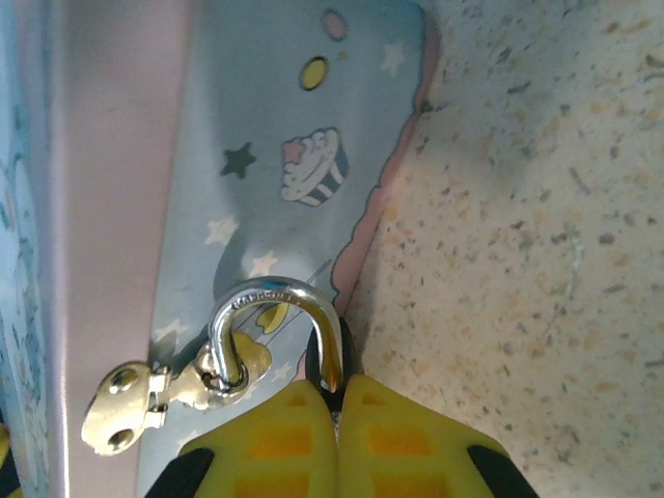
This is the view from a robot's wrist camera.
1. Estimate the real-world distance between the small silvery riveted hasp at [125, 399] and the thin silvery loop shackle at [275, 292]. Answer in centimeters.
4.0
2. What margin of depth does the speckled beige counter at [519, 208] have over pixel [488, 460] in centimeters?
2.2
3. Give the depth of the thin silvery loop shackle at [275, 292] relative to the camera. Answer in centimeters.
9.4
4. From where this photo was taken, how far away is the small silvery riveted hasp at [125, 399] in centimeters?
8.9
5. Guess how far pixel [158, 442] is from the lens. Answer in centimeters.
10.5
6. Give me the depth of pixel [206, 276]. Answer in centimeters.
9.0
